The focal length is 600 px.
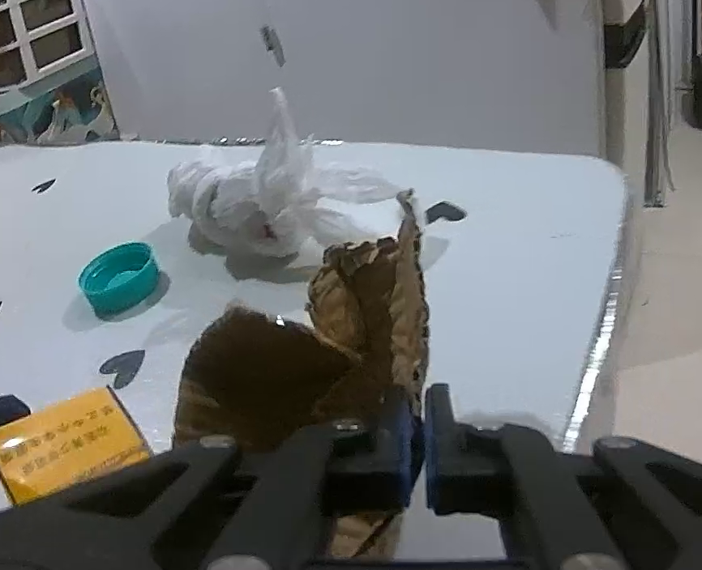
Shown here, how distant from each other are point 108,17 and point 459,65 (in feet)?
2.840

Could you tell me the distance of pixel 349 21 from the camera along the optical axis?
3.182 ft

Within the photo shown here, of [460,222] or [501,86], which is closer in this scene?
[460,222]

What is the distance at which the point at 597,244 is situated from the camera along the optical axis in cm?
28.9

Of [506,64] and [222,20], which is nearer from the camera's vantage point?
[506,64]

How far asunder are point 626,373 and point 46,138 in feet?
4.612

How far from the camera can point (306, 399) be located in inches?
6.65

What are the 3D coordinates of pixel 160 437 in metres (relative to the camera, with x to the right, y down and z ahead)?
(-0.084, 0.066, 0.248)

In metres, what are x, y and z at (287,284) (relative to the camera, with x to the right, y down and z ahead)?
(-0.034, 0.000, 0.323)

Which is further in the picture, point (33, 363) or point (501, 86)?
point (501, 86)

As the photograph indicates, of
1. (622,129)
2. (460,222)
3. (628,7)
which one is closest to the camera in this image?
(460,222)

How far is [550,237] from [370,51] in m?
0.786

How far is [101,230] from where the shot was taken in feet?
1.428

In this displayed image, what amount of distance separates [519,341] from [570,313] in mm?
28

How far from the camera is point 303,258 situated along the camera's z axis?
13.37 inches

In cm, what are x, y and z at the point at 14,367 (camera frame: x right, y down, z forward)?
(-19.8, 5.0, 31.2)

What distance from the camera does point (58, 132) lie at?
1.295 metres

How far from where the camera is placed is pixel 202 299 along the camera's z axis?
0.329m

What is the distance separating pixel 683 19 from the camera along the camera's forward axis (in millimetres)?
2192

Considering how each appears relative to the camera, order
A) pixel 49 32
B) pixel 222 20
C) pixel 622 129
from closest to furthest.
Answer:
pixel 622 129
pixel 222 20
pixel 49 32

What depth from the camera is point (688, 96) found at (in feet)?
7.235

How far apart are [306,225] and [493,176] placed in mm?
133

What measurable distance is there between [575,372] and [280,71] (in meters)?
1.013
